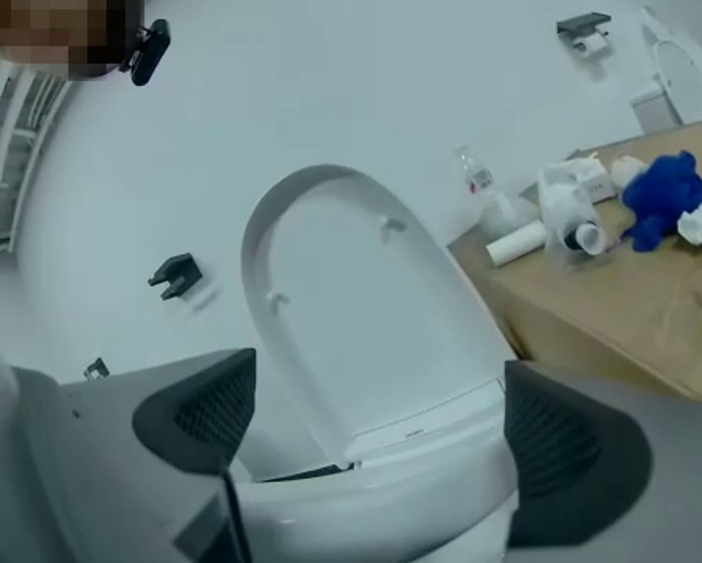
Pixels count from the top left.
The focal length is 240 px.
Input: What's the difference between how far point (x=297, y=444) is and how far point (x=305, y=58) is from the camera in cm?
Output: 38.1
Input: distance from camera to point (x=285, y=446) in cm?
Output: 94.0
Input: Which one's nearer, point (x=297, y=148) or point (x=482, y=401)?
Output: point (x=482, y=401)
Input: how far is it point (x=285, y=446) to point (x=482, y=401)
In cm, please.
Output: 92.0
